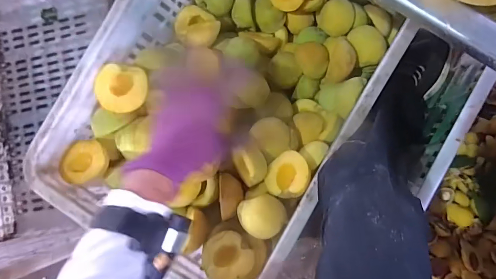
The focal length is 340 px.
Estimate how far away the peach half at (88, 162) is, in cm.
48.7
